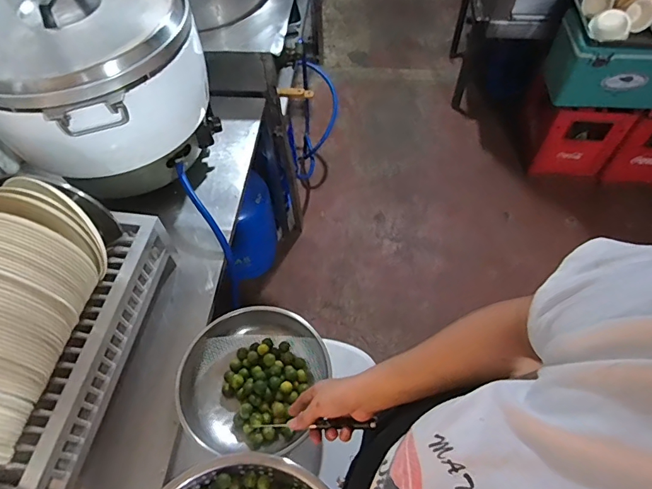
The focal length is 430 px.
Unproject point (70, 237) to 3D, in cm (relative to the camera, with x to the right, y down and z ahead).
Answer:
(-44.0, -1.1, 74.8)

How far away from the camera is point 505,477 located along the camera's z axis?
9.39 inches

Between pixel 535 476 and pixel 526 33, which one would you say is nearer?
pixel 535 476

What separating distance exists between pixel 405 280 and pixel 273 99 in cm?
91.9

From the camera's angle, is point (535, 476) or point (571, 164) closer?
point (535, 476)

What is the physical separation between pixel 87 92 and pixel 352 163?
1.42 metres

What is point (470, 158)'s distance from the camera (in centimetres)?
207.9

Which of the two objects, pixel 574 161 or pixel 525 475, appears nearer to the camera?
pixel 525 475

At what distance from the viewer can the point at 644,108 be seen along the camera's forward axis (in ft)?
5.84

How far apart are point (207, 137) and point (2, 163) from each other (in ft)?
1.84

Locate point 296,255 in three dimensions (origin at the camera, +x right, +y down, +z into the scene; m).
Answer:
(-0.131, 0.048, 1.890)

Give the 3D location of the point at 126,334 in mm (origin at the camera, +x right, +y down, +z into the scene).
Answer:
(-386, 175, 837)

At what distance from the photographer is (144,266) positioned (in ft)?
2.89

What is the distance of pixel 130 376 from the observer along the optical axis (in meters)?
0.87

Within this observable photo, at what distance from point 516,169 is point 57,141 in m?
2.04

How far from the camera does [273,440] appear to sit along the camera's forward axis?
808 mm

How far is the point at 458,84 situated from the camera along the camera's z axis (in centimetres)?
237.4

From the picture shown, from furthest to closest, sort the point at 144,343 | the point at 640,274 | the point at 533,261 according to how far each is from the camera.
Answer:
the point at 533,261, the point at 144,343, the point at 640,274

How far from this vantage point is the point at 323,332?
1677 millimetres

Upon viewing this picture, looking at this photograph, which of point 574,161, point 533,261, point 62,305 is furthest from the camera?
point 574,161

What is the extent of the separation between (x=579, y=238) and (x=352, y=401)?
160.4cm

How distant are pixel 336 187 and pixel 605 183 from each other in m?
1.23

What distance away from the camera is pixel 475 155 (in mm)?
2095
